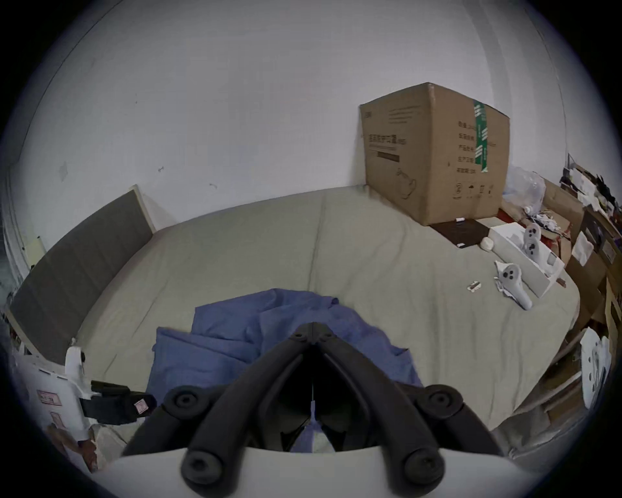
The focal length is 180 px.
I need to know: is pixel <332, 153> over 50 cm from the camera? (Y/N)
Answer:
Y.
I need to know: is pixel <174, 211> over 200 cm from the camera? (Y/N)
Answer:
N.
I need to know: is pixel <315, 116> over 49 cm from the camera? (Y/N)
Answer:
Y.
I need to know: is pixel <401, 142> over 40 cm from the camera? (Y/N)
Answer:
Y.
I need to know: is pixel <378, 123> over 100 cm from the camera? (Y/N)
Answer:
N.
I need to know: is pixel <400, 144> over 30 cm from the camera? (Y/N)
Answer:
Y.
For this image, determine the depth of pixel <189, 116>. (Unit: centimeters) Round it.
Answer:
72
